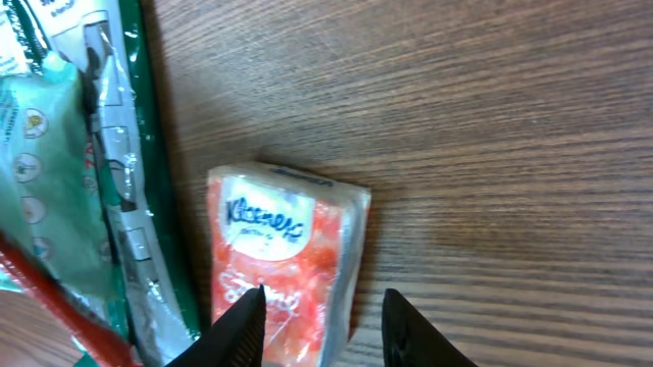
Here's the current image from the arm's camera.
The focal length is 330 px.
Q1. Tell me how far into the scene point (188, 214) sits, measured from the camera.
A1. About 165 millimeters

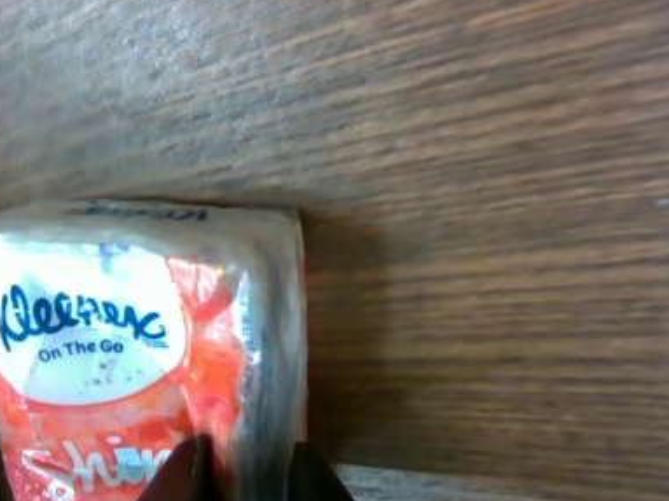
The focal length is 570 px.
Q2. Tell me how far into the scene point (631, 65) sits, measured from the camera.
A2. About 68 millimeters

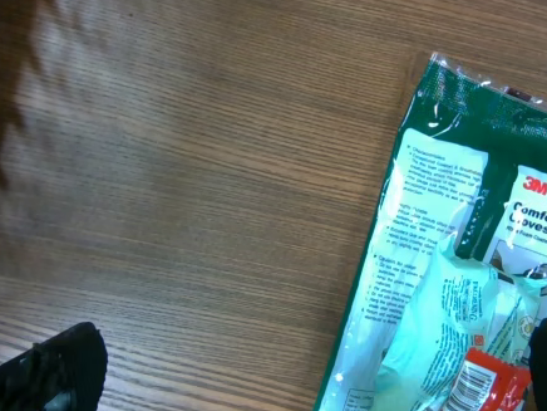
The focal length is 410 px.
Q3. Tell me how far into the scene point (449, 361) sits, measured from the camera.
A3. About 198 millimeters

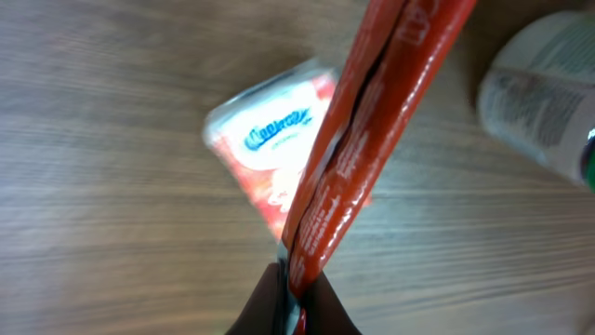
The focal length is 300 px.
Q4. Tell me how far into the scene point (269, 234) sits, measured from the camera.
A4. About 180 millimeters

